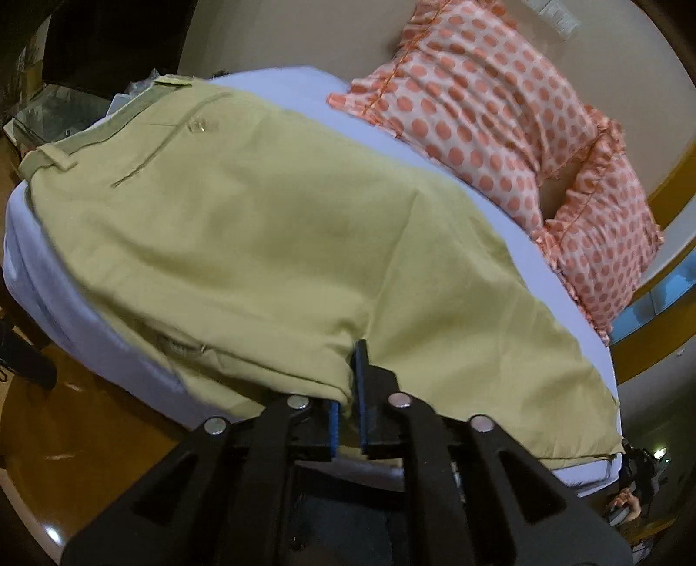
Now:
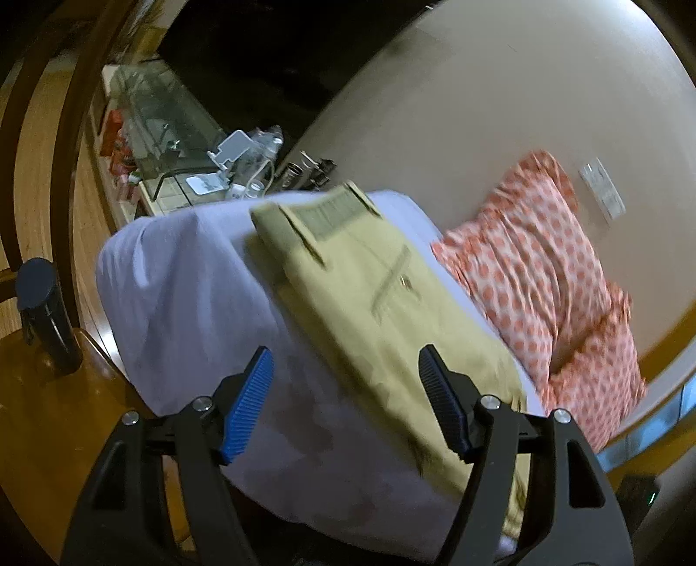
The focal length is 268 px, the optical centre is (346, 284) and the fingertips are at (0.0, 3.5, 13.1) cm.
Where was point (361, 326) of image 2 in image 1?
[66, 209]
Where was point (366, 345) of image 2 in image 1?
[64, 226]
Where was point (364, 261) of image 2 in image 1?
[144, 137]
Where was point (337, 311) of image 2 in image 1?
[49, 208]
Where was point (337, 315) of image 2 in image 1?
[48, 212]
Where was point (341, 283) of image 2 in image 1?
[82, 175]
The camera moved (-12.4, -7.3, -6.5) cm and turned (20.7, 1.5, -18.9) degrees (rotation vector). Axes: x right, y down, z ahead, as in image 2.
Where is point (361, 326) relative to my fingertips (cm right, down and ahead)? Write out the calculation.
In image 1: (66, 209)
Lens distortion: too large to triangulate
Depth ≈ 14.3 cm
Right of the camera = (x − centre x) × depth ÷ focal length = (361 − 346) × 14.3 ÷ 268 = 0.8 cm
Down from the camera = (y − centre y) × depth ÷ focal length = (326 − 284) × 14.3 ÷ 268 = 2.2 cm
Offset = (right, down, depth) − fingertips = (0.8, 2.2, 14.3) − (0.0, 3.5, 13.1) = (0.8, -1.3, 1.2) cm
Between the fingers? no
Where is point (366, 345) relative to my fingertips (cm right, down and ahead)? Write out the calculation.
In image 1: (64, 226)
Lens distortion: too large to triangulate
Depth ≈ 13.8 cm
Right of the camera = (x − centre x) × depth ÷ focal length = (366 − 346) × 13.8 ÷ 268 = 1.0 cm
Down from the camera = (y − centre y) × depth ÷ focal length = (345 − 284) × 13.8 ÷ 268 = 3.1 cm
Offset = (right, down, depth) − fingertips = (1.0, 3.1, 13.8) − (0.0, 3.5, 13.1) = (1.0, -0.4, 0.7) cm
Between the fingers? maybe
